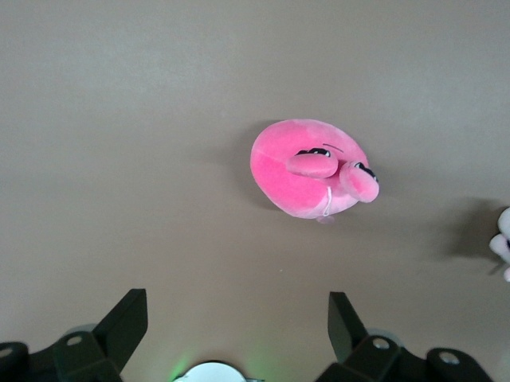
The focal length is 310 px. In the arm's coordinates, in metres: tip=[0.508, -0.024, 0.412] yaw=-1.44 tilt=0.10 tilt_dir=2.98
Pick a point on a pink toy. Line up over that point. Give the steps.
Pink toy: at (308, 166)
Where the gripper would land: (257, 187)
Gap right in the image: about 0.066 m
Gap up in the image: about 0.056 m
Image right, in the arm's axes = (cos(yaw), sin(yaw)) = (cos(-1.44), sin(-1.44)) = (0.130, -0.991)
Image up, in the arm's axes = (-sin(yaw), cos(yaw)) = (0.991, 0.130)
Move = gap right * image right + gap up * image up = 0.066 * (0.130, -0.991) + 0.056 * (0.991, 0.130) = (0.064, -0.058) m
Goal = tip + move = (0.508, -0.024) + (0.064, -0.058) = (0.572, -0.082) m
Length of the move = sqrt(0.064^2 + (-0.058)^2) = 0.086 m
Lined up before the move (within 0.02 m)? 0.086 >= 0.02, so no
